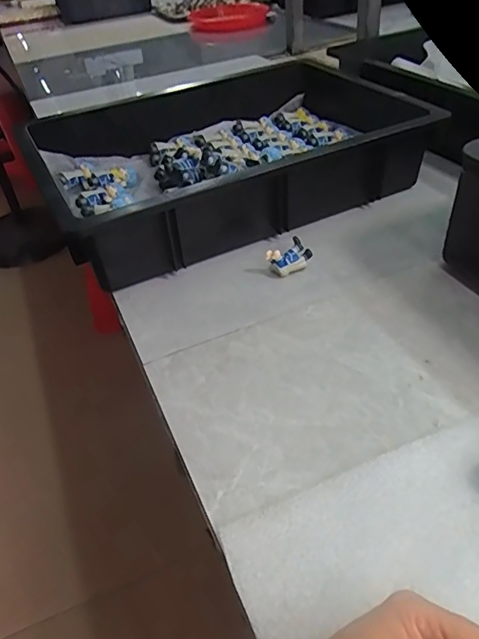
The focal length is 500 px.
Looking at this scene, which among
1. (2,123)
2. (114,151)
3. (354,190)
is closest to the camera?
(354,190)

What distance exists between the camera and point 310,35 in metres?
1.52

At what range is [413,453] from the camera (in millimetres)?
346

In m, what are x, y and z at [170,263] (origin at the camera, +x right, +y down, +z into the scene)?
(-0.072, -0.059, 0.531)

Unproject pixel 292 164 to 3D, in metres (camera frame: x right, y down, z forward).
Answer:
(0.054, -0.159, 0.520)

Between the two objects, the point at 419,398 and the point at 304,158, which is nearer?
the point at 419,398

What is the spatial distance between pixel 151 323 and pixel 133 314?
1.10 inches

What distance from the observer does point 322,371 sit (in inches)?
16.59

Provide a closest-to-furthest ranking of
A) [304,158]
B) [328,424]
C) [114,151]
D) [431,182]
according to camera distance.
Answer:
1. [328,424]
2. [304,158]
3. [431,182]
4. [114,151]

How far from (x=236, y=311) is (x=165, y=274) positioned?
101mm

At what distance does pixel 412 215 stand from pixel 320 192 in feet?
0.40

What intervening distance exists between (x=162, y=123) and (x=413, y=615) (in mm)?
738

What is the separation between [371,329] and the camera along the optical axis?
0.45m

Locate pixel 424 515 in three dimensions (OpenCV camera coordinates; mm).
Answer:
(115, 122, 313)

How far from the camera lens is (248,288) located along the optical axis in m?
0.52

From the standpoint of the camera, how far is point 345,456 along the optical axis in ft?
1.15

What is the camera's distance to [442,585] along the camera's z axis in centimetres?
28.4

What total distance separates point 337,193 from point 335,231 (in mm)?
43

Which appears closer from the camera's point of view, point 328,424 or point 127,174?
point 328,424

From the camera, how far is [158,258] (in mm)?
518

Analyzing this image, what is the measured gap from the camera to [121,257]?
0.49m

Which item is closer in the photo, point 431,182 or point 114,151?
point 431,182

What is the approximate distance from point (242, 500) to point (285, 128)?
0.59m
